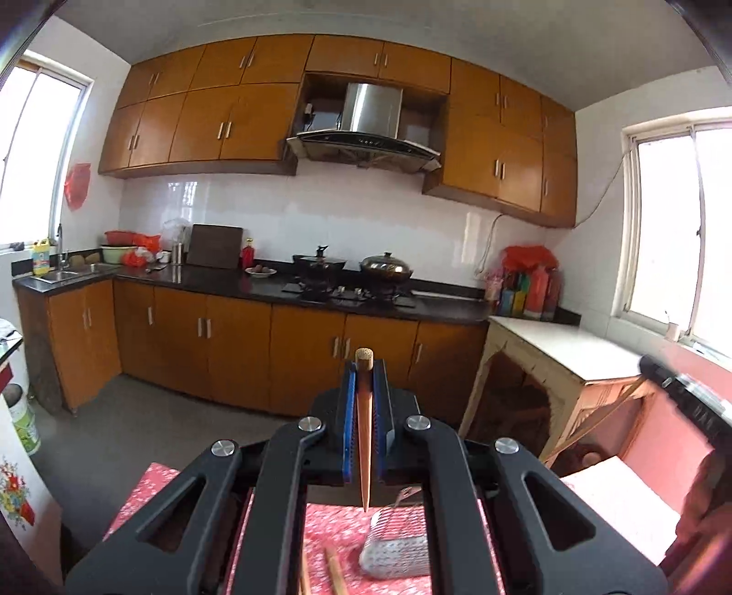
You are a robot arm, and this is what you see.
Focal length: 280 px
Q: Quick one: the spot at (449, 291) nearer the lens than the spot at (491, 161)? Reply YES or NO.
A: NO
Q: Quick one: the spot at (375, 149) nearer the lens than the spot at (494, 269)? Reply YES or NO.
A: YES
Q: Quick one: the spot at (225, 376) nearer the lens than the spot at (449, 304)? Reply YES or NO.
A: YES
Q: Tell me the distance between the camera and the spot at (362, 332). (Unit: centimetres)
A: 143
Q: distance between the spot at (225, 376) and the spot at (375, 149) in centimetres?
A: 152
Q: The spot at (449, 304) is how far from the spot at (491, 161) in centimetres?
A: 95
